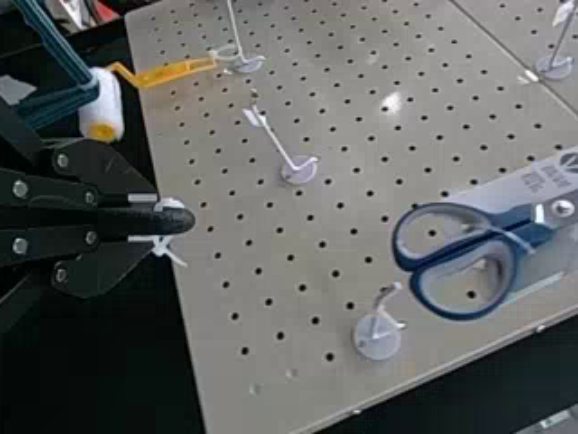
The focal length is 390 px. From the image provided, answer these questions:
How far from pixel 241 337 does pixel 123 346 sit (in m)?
0.098

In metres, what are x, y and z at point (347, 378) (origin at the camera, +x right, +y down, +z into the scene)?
(0.042, 0.115, 0.276)

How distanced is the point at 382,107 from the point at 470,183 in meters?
0.123

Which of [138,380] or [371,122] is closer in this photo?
[138,380]

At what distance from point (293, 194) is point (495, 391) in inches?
8.77

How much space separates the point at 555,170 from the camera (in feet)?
0.770

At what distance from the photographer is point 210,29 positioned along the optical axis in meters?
0.524

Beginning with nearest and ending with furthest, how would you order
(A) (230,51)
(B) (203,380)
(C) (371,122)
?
(B) (203,380)
(C) (371,122)
(A) (230,51)

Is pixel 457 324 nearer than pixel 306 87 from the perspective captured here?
Yes

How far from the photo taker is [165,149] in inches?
16.70

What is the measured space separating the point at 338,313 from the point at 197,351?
112mm

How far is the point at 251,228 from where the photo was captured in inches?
13.92

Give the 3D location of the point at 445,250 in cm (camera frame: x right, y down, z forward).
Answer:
(8.8, 1.9, 21.5)

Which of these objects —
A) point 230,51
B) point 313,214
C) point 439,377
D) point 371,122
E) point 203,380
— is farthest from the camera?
point 230,51

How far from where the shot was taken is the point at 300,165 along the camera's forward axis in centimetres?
37.5

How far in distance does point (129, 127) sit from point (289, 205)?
24.0 cm

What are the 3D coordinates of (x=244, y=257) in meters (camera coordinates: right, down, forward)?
(-0.037, 0.035, 0.340)

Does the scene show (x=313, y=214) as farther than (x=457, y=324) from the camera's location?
Yes

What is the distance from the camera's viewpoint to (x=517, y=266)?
204 millimetres

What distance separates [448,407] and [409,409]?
0.027 metres

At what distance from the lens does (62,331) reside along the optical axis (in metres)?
0.340

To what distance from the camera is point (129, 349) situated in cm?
32.0

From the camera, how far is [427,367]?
0.883 ft
